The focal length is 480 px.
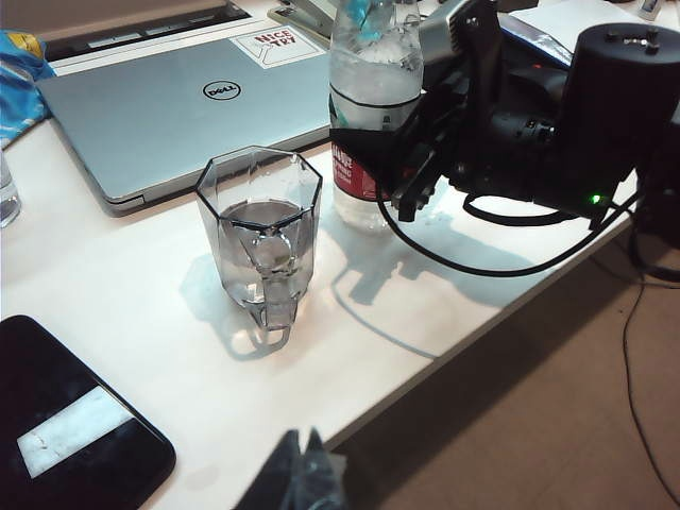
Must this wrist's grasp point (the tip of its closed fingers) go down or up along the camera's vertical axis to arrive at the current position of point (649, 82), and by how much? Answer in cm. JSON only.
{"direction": "up", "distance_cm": 12.7}

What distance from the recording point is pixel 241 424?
0.307 m

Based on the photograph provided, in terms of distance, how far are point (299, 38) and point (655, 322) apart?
4.271 ft

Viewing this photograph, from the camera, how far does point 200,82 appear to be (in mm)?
533

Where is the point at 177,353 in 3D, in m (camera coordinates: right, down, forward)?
(-0.119, 0.067, 0.337)

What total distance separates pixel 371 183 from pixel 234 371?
17.7 cm

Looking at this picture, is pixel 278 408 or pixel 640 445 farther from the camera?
pixel 640 445

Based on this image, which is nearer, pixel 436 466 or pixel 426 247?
pixel 426 247

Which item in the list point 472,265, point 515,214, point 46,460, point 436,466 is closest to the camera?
point 46,460

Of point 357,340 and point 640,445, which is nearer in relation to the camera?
point 357,340

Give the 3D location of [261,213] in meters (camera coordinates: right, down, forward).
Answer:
(-0.064, -0.032, 0.355)

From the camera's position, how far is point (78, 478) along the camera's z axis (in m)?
0.269

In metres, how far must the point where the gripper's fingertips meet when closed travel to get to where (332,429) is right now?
0.226

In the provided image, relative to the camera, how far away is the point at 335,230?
42.9cm

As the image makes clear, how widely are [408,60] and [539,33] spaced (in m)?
0.487

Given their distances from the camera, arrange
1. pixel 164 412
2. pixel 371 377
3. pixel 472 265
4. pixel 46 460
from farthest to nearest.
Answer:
pixel 472 265 > pixel 371 377 > pixel 164 412 > pixel 46 460

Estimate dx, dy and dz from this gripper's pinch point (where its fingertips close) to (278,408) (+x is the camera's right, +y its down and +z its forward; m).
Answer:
(-0.037, 0.062, 0.221)

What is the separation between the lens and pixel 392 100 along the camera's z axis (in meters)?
0.331

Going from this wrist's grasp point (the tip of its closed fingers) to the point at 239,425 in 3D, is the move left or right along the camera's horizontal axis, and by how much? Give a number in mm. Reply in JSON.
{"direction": "left", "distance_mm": 60}

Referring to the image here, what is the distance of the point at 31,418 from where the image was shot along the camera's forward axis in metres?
0.288

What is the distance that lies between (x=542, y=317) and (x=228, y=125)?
115.1 cm

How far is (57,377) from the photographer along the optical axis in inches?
12.04

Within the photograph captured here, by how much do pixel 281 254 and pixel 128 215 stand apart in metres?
0.206

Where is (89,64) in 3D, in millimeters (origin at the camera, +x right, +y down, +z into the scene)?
(-309, -229, 578)

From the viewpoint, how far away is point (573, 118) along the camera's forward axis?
281 millimetres

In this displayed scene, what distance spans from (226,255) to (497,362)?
3.584ft

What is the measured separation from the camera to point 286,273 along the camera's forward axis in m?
0.295
